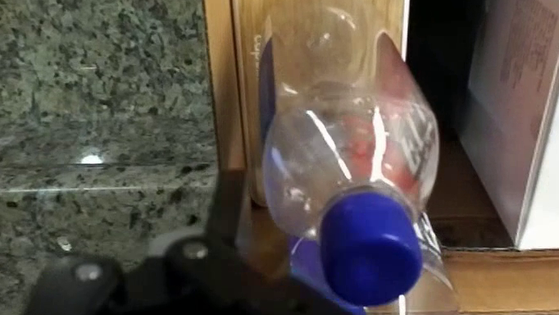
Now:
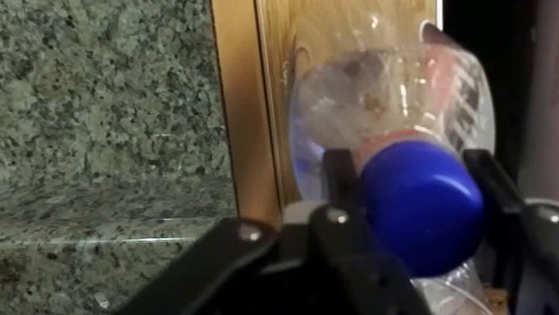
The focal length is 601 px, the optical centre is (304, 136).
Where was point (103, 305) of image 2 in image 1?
[65, 248]
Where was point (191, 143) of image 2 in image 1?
[143, 85]
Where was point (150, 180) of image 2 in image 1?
[101, 119]
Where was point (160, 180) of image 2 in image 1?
[112, 119]
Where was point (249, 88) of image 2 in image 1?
[228, 71]
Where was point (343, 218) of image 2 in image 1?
on the gripper
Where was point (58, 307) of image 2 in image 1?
[20, 250]
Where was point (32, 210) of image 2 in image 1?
out of view
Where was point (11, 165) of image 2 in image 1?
out of view
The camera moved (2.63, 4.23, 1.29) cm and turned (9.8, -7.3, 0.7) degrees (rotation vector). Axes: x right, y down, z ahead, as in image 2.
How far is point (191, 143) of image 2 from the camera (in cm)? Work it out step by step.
In image 1: (143, 85)
Lens distortion: small
Corrected for the turn = (143, 85) rotated by (-9.8, 7.3, -0.7) degrees = (223, 190)
Shift in y = 190 - 143 = 47 px
Pixels from centre = 190 - 136 = 54 px
Depth = (focal length * move down - pixels from centre * move ahead) / shift = (601 * 4.23 - 54 * 1.29) / 47 = (2542.23 - 69.66) / 47 = 2472.57 / 47 = 52.6 cm
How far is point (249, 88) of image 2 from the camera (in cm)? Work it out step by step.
In image 1: (228, 71)
Lens distortion: small
Corrected for the turn = (228, 71) rotated by (-9.8, 7.3, -0.7) degrees = (305, 175)
Shift in y = 175 - 88 = 87 px
Pixels from centre = 175 - 136 = 39 px
Depth = (focal length * move down - pixels from centre * move ahead) / shift = (601 * 4.23 - 39 * 1.29) / 87 = (2542.23 - 50.31) / 87 = 2491.92 / 87 = 28.6 cm
